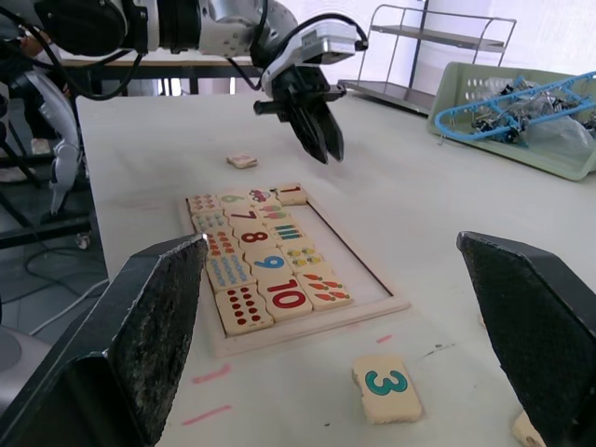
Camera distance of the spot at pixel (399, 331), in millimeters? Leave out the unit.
219
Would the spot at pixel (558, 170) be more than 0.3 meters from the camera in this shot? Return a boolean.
true
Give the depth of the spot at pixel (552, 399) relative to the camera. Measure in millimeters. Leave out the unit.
67
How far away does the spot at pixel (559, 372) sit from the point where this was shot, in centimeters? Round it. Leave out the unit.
6
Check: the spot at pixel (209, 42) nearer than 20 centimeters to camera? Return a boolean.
false
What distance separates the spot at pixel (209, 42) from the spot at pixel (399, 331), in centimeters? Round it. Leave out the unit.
33
